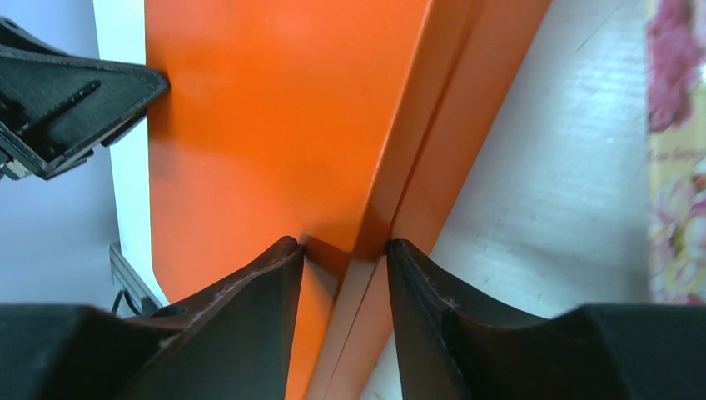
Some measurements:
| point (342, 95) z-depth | 0.114 m |
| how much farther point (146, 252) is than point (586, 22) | 0.424 m |
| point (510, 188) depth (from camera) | 0.153 m |
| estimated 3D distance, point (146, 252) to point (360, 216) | 0.543 m |
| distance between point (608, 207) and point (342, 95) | 0.104 m |
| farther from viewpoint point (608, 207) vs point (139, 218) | point (139, 218) |
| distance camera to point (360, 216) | 0.115 m |
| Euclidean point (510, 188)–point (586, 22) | 0.066 m |
